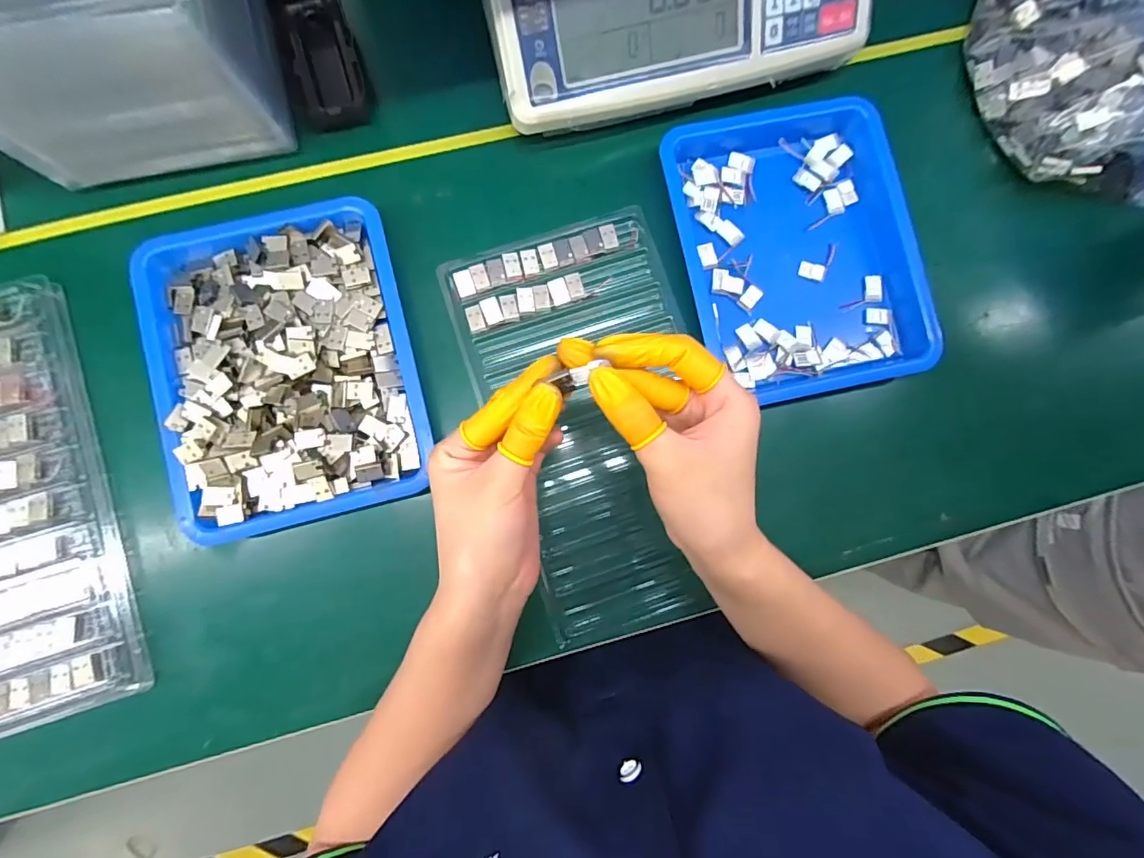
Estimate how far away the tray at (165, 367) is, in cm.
35.6
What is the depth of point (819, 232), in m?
0.37
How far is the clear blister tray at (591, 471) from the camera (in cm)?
37.3
